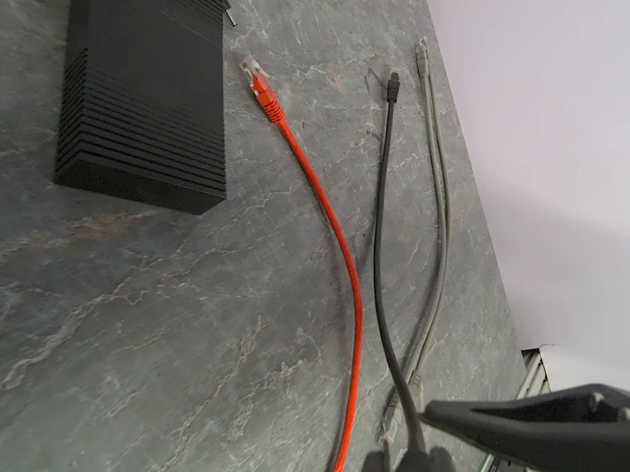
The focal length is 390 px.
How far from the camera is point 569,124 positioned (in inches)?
22.23

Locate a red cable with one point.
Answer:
(357,309)

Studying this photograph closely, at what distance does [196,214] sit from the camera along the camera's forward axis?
0.805ft

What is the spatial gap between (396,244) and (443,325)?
0.357 feet

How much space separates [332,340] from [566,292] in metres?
0.513

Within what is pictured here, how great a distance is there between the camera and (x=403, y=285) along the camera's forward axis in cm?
38.0

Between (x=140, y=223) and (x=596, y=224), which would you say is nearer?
(x=140, y=223)

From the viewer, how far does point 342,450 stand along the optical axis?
0.878ft

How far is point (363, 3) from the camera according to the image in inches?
17.95

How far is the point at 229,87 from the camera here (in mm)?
288

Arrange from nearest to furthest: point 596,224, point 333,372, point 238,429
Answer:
point 238,429, point 333,372, point 596,224

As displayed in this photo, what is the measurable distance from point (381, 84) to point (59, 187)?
0.335 meters

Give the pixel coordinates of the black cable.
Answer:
[380,244]

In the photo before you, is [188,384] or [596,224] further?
[596,224]

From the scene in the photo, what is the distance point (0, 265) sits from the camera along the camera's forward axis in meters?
0.184

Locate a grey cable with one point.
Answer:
(442, 207)

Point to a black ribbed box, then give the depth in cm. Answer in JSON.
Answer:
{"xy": [145, 63], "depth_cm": 21.7}

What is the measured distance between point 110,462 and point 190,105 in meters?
0.162

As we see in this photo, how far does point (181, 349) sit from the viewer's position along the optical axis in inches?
8.68

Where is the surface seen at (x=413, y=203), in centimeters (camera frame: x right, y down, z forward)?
(11.2, -3.4, 43.3)

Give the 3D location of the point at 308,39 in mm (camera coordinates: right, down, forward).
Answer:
(-2, -162, 365)
